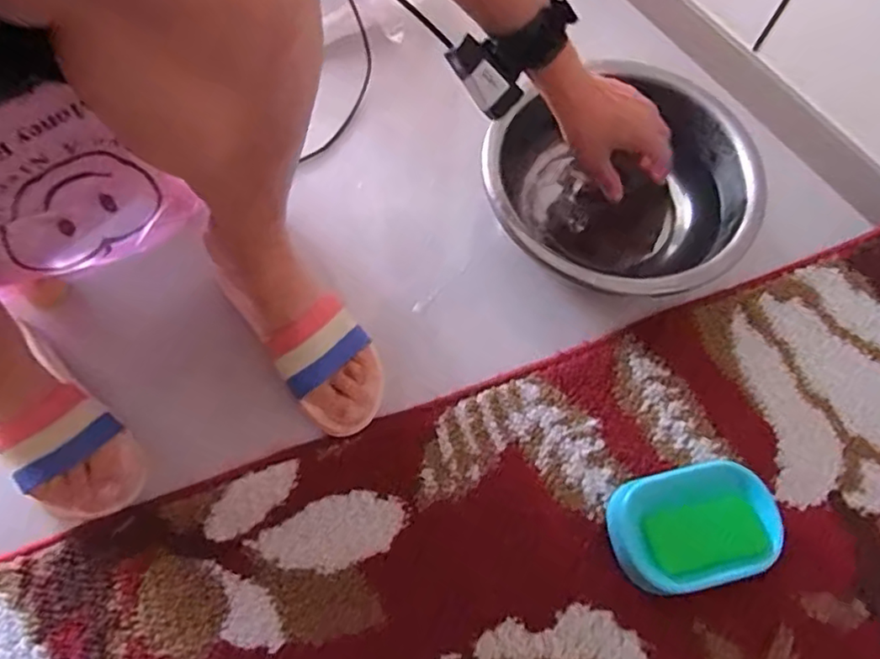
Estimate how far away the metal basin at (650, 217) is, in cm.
63.6
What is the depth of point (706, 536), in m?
0.510
